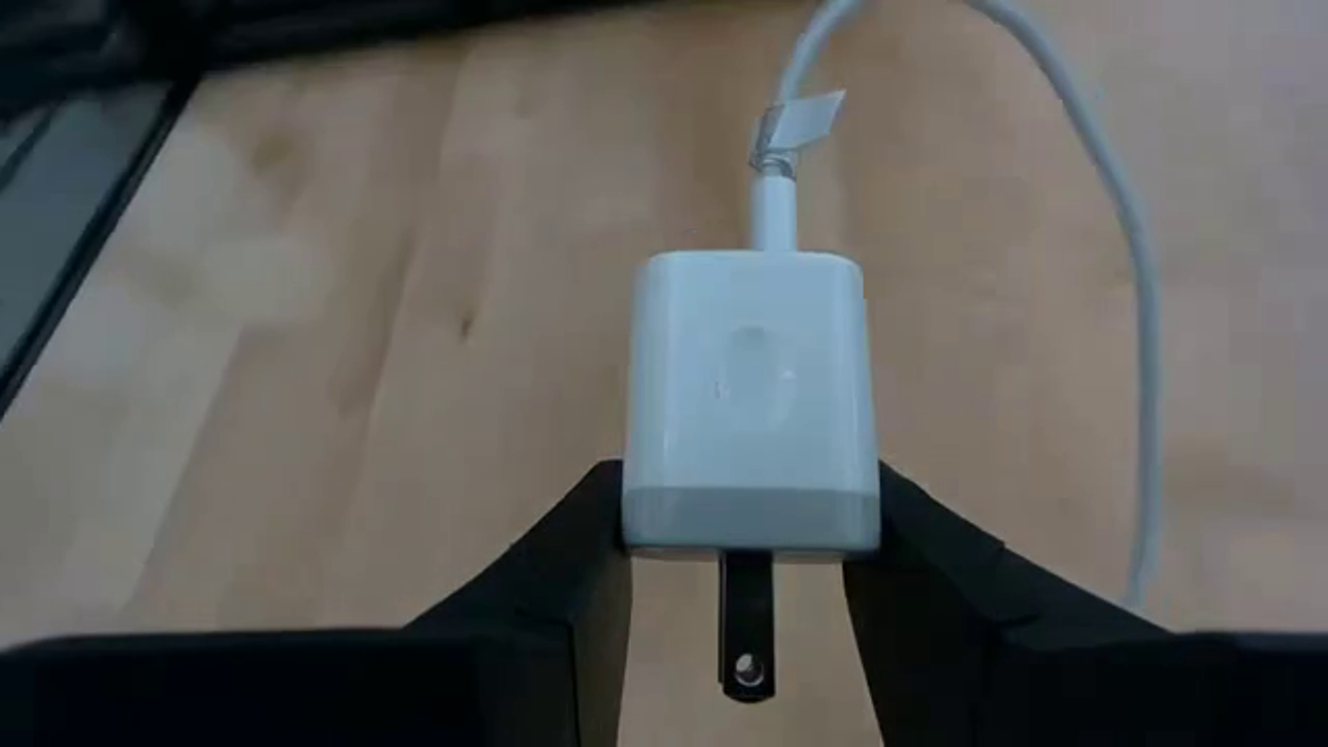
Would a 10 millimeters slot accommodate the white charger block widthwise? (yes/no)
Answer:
no
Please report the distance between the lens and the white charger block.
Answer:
81 millimeters
